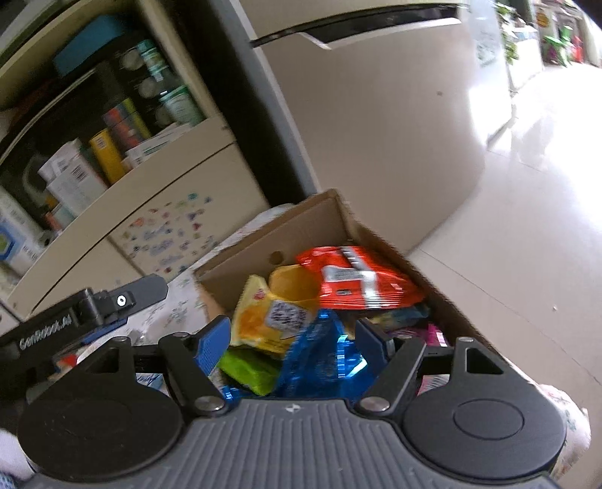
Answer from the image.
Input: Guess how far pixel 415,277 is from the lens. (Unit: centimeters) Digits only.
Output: 22.6
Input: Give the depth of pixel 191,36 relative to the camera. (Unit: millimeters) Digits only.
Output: 396
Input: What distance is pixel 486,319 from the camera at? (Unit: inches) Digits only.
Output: 18.6
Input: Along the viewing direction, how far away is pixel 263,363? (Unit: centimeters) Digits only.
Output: 22.4
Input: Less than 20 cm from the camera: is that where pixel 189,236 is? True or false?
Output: False
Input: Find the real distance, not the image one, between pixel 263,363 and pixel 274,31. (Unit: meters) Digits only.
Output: 0.388
